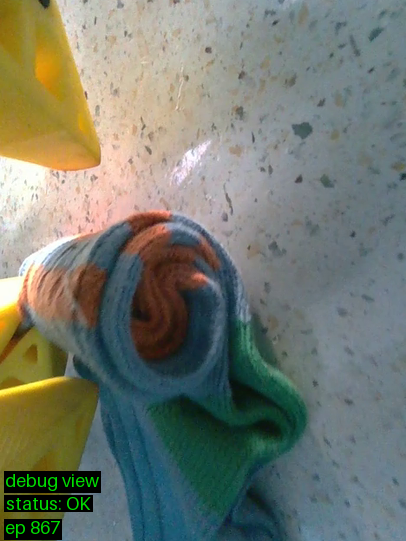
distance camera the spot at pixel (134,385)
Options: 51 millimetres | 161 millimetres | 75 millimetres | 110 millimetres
75 millimetres
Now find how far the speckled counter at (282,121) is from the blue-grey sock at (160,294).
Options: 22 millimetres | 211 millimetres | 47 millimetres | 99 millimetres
47 millimetres
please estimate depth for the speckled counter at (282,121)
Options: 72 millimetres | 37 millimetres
72 millimetres
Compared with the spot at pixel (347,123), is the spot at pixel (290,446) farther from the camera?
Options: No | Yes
Yes
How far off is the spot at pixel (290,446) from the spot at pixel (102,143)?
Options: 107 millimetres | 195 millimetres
107 millimetres
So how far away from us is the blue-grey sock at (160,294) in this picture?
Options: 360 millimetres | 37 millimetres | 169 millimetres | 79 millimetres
79 millimetres
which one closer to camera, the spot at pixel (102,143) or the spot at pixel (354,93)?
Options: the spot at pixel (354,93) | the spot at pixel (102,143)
the spot at pixel (354,93)
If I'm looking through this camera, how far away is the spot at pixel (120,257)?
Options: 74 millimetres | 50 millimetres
74 millimetres
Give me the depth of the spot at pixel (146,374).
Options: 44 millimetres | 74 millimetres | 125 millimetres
74 millimetres
